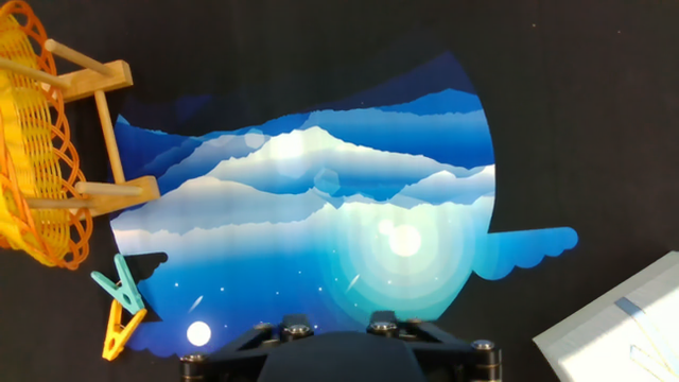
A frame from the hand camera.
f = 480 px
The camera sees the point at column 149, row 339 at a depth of 0.452 metres.
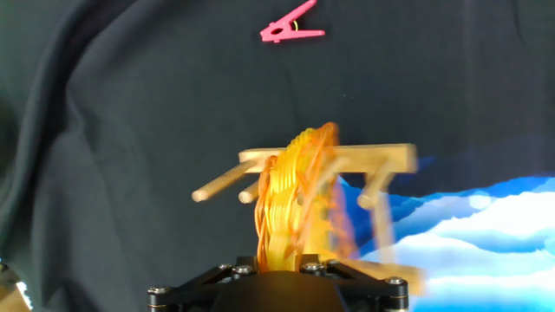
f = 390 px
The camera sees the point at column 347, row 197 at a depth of 0.387 metres.
